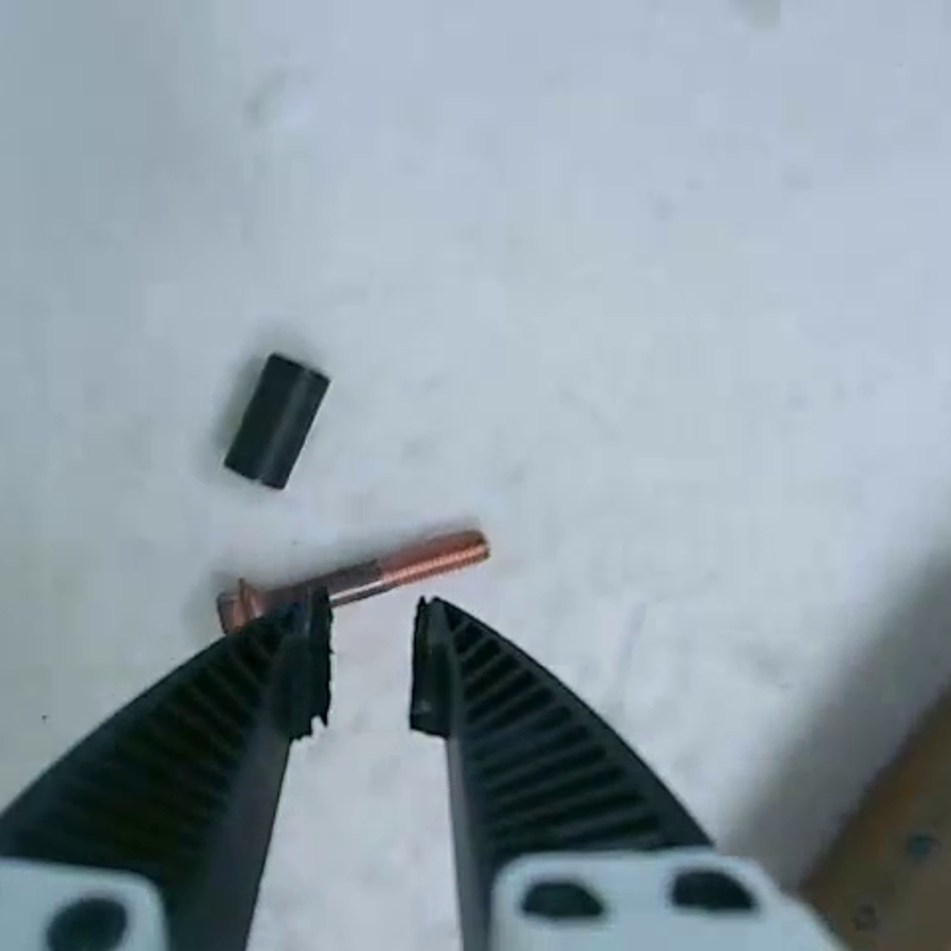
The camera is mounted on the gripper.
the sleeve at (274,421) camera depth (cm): 23.5
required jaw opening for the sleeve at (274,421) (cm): 1.8
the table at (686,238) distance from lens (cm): 25.0
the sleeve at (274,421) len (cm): 3.3
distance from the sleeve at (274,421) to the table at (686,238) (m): 0.125
